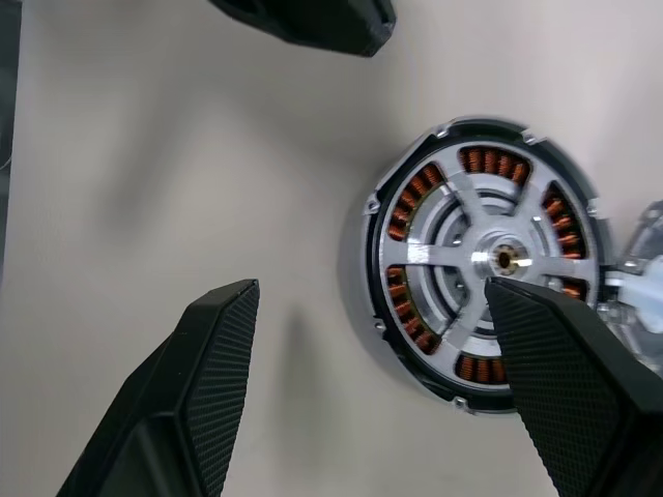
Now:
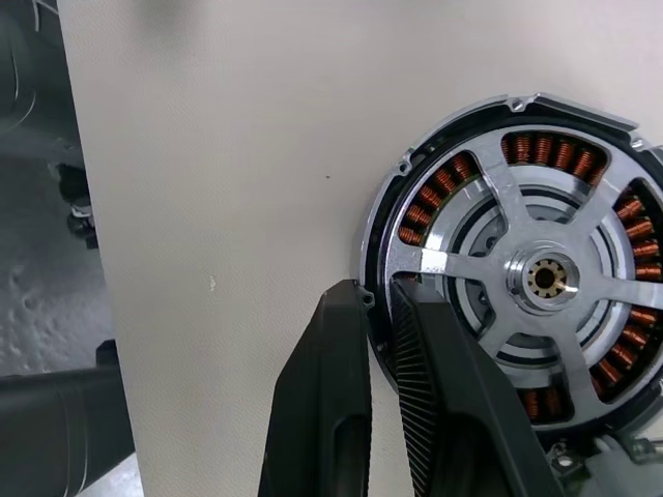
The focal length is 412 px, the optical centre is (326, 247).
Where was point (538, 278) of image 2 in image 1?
moved
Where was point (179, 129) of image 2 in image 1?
[113, 292]
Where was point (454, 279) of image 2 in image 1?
moved
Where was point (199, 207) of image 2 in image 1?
[116, 374]
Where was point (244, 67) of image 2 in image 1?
[190, 238]
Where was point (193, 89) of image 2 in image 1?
[135, 253]
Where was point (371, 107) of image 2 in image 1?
[307, 292]
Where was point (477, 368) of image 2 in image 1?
on the gripper
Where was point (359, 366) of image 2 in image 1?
on the gripper
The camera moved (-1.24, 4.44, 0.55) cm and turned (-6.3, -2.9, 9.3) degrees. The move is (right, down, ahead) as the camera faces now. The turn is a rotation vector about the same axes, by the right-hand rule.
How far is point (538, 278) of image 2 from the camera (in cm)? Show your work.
Same point in image 1: it moved, so can't triangulate
Depth by eye ≈ 9.8 cm
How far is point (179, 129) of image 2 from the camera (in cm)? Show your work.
Same point in image 1: (113, 292)
Lens distortion: small
With the camera's turn undone = (113, 292) rotated by (6.3, 2.9, -9.3) degrees = (147, 277)
Disparity in y = 277 - 129 = 148 px
Pixels from centre = 277 - 247 = 30 px
Depth = (focal length · move down - pixels from centre · move ahead) / disparity = (412 · 4.44 - 30 · 0.55) / 148 = (1829.28 - 16.5) / 148 = 1812.78 / 148 = 12.2 cm
